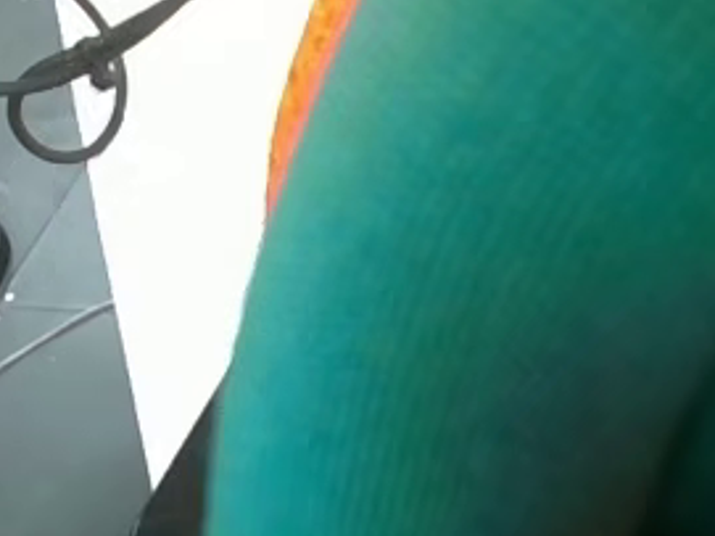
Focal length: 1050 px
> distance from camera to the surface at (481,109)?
Approximately 2.1 in.
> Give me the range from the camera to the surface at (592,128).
Approximately 2.1 in.
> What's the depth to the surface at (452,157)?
Approximately 2.1 in.
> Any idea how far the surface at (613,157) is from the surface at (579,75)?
Approximately 0.2 in.
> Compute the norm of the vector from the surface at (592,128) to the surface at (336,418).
Approximately 0.8 in.
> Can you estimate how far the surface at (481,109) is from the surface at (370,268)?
Approximately 0.4 in.
